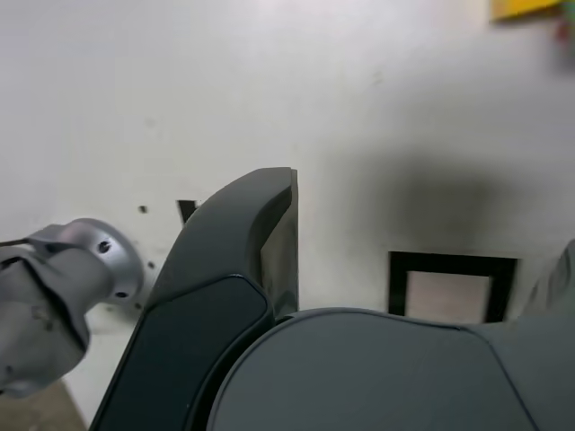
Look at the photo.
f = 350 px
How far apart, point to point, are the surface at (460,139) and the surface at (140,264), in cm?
33.3 centimeters
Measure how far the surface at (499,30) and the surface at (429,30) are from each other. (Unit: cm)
3.8 centimeters
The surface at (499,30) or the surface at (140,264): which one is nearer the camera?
The surface at (499,30)
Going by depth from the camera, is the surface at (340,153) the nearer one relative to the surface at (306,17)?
No
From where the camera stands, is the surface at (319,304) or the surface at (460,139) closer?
The surface at (460,139)
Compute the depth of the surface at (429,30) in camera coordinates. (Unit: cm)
20.9 centimeters
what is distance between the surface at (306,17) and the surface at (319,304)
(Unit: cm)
24.1 centimeters
